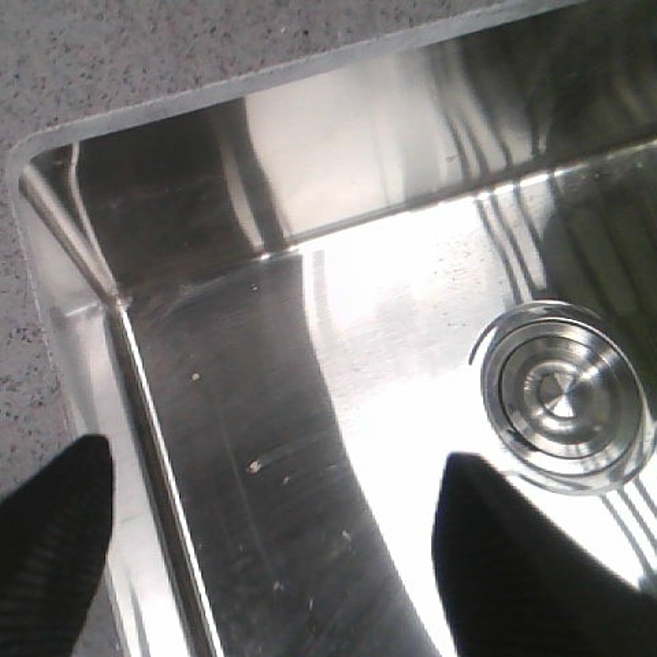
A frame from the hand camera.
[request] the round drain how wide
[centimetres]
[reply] 10.8
